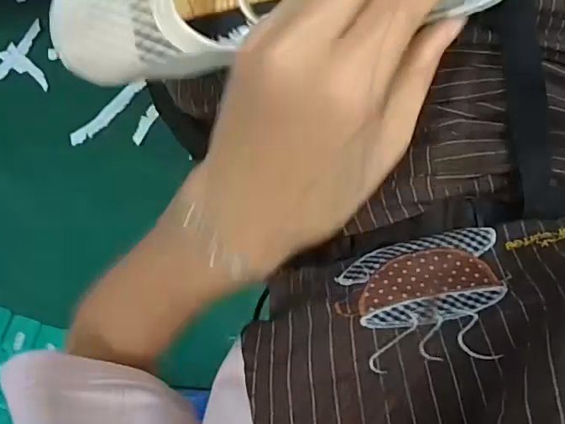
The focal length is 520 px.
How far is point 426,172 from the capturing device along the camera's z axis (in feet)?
0.937

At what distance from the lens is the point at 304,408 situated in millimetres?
209

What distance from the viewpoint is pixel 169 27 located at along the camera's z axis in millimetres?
212

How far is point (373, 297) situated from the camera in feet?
0.795

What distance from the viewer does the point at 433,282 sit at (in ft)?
0.798

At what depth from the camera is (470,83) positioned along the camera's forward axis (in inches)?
11.32

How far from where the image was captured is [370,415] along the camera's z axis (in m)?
0.197

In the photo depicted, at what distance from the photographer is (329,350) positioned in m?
0.226
